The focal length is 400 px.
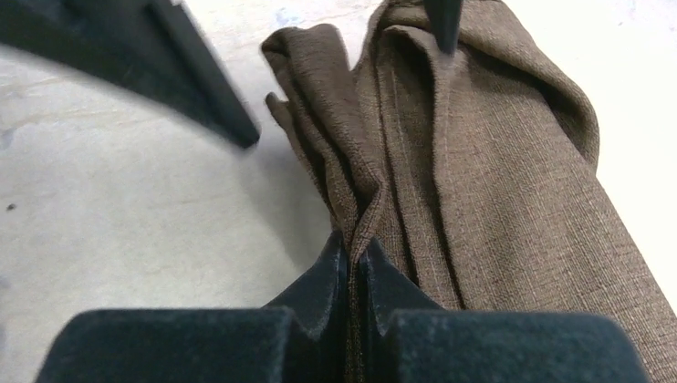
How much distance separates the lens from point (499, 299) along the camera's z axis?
13.3cm

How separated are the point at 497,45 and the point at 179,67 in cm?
12.8

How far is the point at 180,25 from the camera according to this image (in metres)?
0.121

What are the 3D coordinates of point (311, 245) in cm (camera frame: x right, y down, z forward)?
(-1.0, 2.1, 15.7)

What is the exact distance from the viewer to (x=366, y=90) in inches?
6.64

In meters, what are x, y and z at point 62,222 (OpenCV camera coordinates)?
(-0.108, 0.012, 0.159)

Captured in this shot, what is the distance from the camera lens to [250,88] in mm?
194

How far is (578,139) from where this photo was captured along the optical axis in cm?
16.7

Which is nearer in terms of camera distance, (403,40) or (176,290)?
(176,290)

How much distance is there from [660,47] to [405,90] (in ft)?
0.556

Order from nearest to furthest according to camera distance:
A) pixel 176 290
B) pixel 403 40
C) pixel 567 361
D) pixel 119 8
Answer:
pixel 567 361
pixel 119 8
pixel 176 290
pixel 403 40

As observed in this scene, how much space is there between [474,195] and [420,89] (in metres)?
0.052

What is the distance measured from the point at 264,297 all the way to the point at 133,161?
0.275ft

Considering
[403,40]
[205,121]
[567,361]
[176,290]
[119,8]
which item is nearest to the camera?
[567,361]

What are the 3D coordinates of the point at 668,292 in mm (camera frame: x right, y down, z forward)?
(133, 41, 151)

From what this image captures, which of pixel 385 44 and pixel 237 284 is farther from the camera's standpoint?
pixel 385 44

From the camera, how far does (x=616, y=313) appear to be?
0.413 ft

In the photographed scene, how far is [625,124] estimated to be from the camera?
192 mm

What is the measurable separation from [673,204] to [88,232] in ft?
0.818

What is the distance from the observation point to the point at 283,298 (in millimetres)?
85

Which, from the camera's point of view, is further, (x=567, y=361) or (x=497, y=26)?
(x=497, y=26)

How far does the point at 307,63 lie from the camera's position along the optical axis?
152 mm

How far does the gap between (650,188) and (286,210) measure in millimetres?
166
